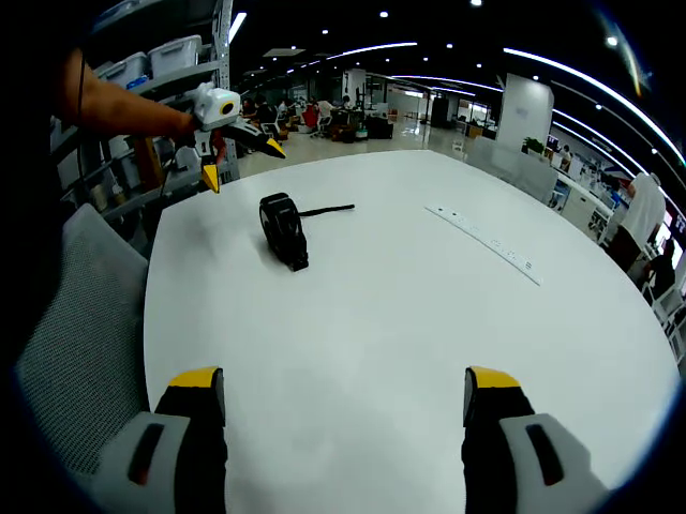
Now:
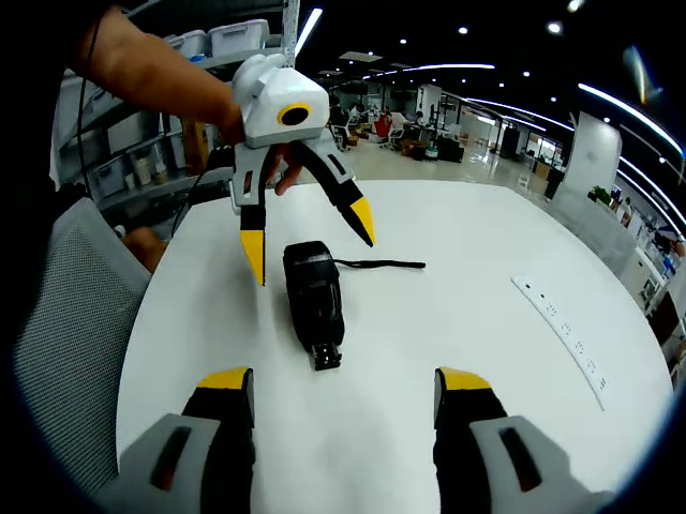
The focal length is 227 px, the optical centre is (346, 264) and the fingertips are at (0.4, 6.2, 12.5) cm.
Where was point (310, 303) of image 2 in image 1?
[283, 222]
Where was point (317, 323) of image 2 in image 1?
[288, 237]
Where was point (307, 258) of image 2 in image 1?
[276, 199]
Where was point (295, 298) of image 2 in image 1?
[271, 225]
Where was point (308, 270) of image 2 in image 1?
[277, 204]
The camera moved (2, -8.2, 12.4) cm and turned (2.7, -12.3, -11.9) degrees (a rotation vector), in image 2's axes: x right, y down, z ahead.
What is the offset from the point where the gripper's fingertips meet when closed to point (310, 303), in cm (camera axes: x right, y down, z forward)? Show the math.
Same point in image 1: (283, 222)
Lens distortion: small
Without the rotation = (283, 222) rotated by (-2.7, 12.3, 11.9) degrees = (342, 227)
Parallax in y = 227 − 303 = -76 px
Pixels from centre = 227 − 264 = -37 px
Depth = (focal length × move down − pixels from centre × move ahead) / parallax = (227 × (-8.2) − (-37) × 12.4) / (-76) = (-1861.4 − (-458.8)) / (-76) = -1402.6 / (-76) = 18.5 cm
Right of the camera = (x − centre x) × depth / focal length = (310 − 346) × 18.5 / 227 = -2.9 cm
Down from the camera = (y − centre y) × depth / focal length = (303 − 264) × 18.5 / 227 = 3.2 cm
Offset = (right, down, depth) − fingertips = (-2.9, 3.2, 18.5) − (0.4, 6.2, 12.5) = (-3.3, -3.0, 6.0) cm
Between the fingers? no
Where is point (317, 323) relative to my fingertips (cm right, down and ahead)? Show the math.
Same point in image 1: (288, 237)
Lens distortion: small
Without the rotation = (288, 237) rotated by (-2.7, 12.3, 11.9) degrees = (343, 242)
Parallax in y = 242 − 323 = -81 px
Pixels from centre = 242 − 264 = -22 px
Depth = (focal length × move down − pixels from centre × move ahead) / parallax = (227 × (-8.2) − (-22) × 12.4) / (-81) = (-1861.4 − (-272.8)) / (-81) = -1588.6 / (-81) = 19.6 cm
Right of the camera ≈ -2.6 cm
Down from the camera ≈ 5.3 cm
Offset = (right, down, depth) − fingertips = (-2.6, 5.3, 19.6) − (0.4, 6.2, 12.5) = (-3.0, -0.9, 7.1) cm
Between the fingers? no
